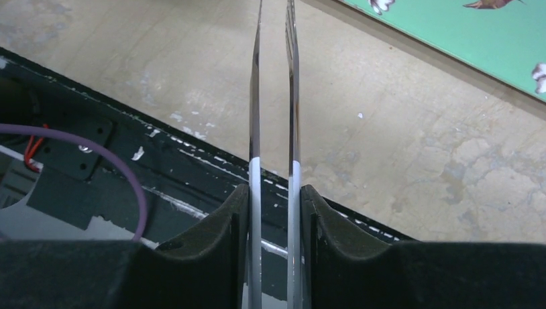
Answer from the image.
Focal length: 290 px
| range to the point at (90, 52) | 31 centimetres |
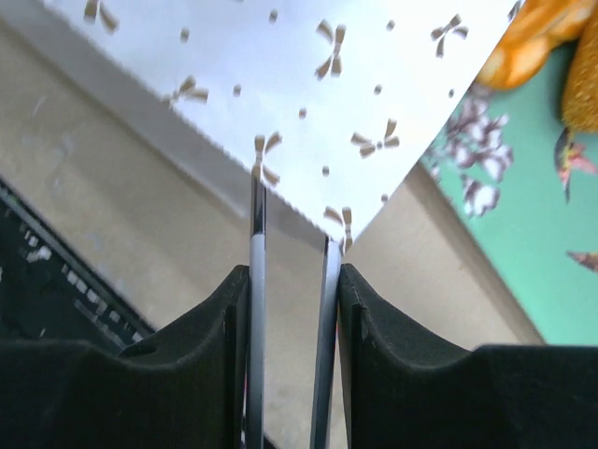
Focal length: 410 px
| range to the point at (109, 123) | 23 centimetres |
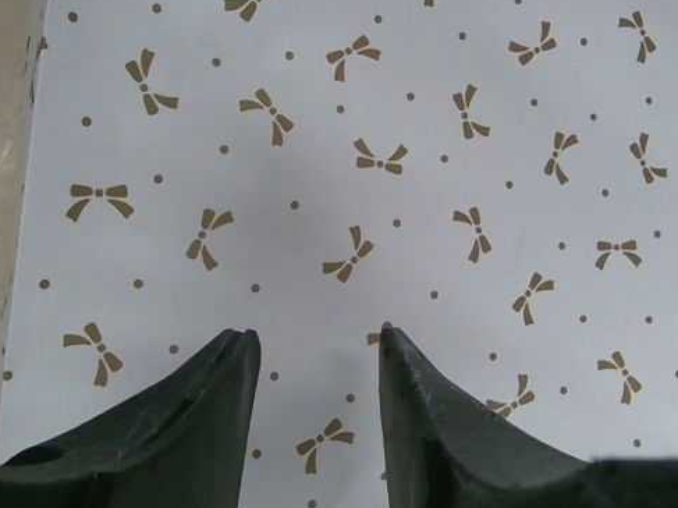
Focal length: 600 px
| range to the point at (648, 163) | 21 centimetres |
